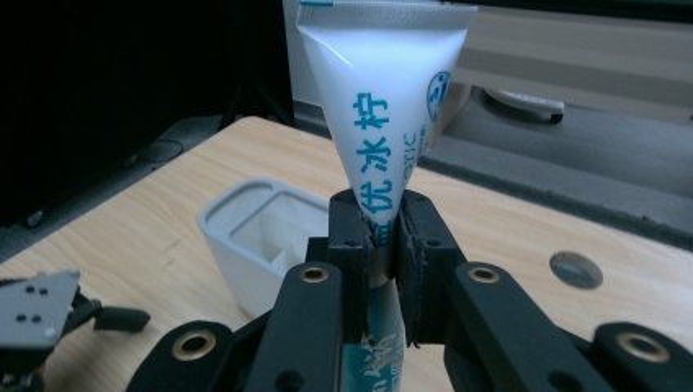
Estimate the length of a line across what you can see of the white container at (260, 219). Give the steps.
Physical span ≈ 9.3 cm
Edge pixels: (224, 275), (290, 188)
Span in pixels = √((290 − 224)² + (275 − 188)²) = 109 px
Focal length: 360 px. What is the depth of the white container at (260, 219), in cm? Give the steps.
Depth = focal length × physical span / span in pixels = 360 × 9.3 / 109 = 30.7 cm
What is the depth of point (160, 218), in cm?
45.3
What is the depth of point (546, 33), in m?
1.145
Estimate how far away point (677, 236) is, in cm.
118.2
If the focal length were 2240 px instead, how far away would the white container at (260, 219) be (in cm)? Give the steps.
Depth = focal length × physical span / span in pixels = 2240 × 9.3 / 109 = 191.1 cm
